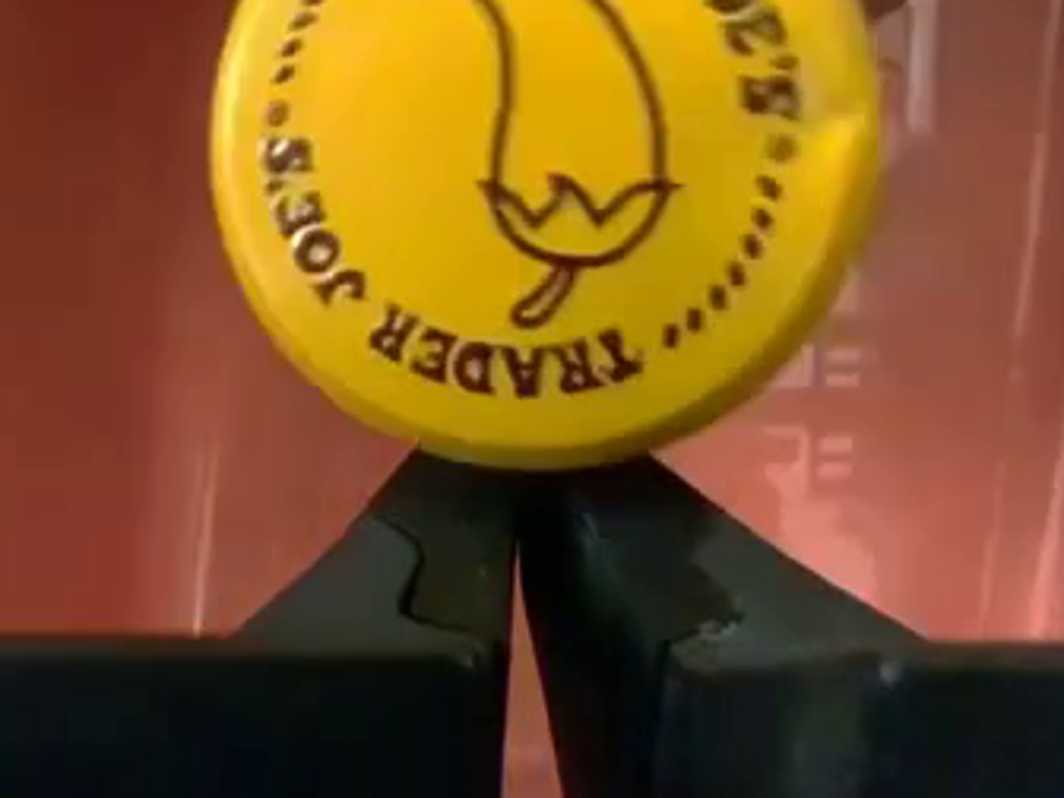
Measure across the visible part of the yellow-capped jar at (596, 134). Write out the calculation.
True size ≈ 4.5 cm
Opposite edges: (213, 134), (875, 134)
Size in the image = 875 - 213 = 662 px
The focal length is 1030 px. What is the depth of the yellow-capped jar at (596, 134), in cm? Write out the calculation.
Depth = focal length × true size / size in the image = 1030 × 4.5 / 662 = 7.0 cm
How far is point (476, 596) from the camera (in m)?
0.062
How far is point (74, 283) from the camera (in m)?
0.159
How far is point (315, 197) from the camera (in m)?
0.071
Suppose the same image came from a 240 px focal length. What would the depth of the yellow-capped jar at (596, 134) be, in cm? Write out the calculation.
Depth = focal length × true size / size in the image = 240 × 4.5 / 662 = 1.6 cm
